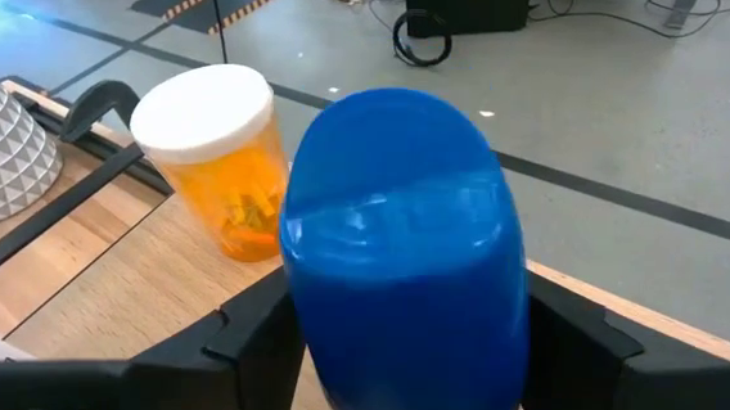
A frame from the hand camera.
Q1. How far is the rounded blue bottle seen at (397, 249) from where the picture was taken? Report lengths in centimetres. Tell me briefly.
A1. It's about 6.6 centimeters away.

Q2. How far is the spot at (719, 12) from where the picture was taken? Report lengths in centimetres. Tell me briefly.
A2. It's about 209.1 centimeters away.

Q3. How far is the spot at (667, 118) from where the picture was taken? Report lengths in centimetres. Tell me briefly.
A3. It's about 164.3 centimeters away.

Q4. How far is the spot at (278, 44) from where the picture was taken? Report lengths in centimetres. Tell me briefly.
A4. It's about 243.3 centimeters away.

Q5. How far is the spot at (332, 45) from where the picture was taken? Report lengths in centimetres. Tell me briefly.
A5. It's about 233.7 centimeters away.

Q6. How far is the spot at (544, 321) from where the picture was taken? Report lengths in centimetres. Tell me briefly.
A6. It's about 7.7 centimeters away.

